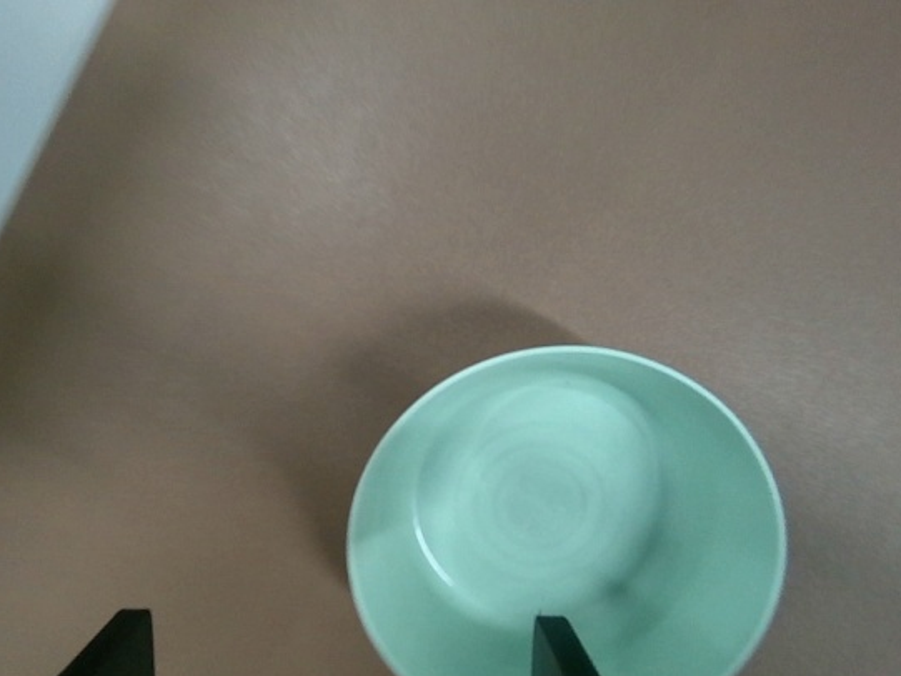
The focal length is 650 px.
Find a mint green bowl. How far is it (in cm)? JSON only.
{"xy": [577, 483], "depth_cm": 22.3}
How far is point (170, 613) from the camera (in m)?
0.25
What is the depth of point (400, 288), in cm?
21.7
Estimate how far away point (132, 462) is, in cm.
23.9
